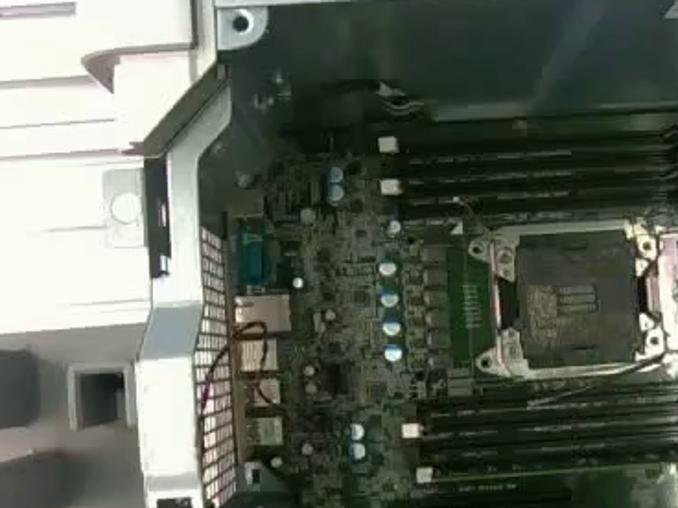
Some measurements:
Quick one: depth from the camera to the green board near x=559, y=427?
It's roughly 34.1 centimeters from the lens.
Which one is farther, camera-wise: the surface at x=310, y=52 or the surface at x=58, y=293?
It's the surface at x=58, y=293.
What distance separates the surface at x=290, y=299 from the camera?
Close to 33.5 centimeters.
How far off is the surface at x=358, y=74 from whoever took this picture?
Around 30.1 centimeters.
